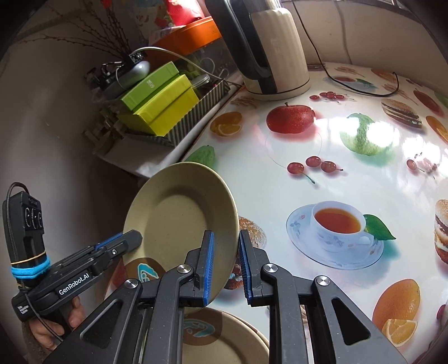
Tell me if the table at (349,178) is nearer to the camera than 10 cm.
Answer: No
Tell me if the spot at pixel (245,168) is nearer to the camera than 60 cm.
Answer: Yes
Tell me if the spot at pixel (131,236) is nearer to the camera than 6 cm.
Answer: No
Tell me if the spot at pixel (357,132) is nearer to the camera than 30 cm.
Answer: Yes
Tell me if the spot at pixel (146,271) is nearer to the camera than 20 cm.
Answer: Yes
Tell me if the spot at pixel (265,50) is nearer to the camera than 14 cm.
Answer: No
